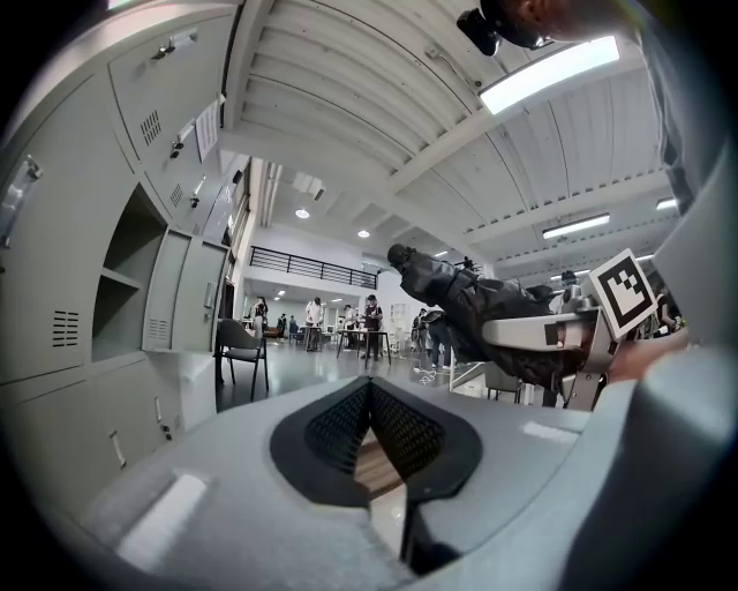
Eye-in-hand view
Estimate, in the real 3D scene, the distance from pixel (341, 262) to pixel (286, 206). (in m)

2.58

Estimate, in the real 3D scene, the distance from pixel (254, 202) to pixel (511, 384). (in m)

6.59

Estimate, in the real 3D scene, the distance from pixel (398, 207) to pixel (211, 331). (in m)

2.20

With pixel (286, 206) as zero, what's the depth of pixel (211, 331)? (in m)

-4.35

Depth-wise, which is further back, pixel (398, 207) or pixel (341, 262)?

pixel (341, 262)

